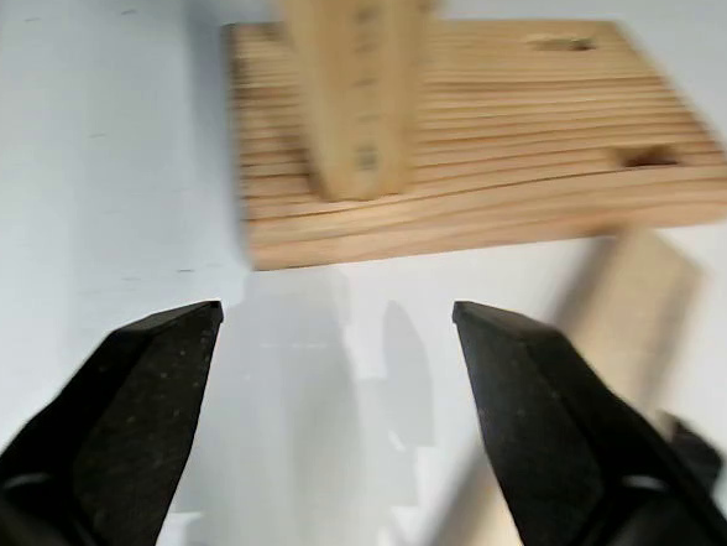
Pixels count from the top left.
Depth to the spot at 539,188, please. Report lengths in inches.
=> I'd say 7 in.
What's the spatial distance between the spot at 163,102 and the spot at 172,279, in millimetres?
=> Straight line: 106 mm.
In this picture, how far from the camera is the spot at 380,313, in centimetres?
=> Roughly 16 cm.
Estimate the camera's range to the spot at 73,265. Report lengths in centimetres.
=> Looks like 15 cm.
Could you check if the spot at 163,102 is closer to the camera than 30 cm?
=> yep
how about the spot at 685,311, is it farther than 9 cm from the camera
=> yep
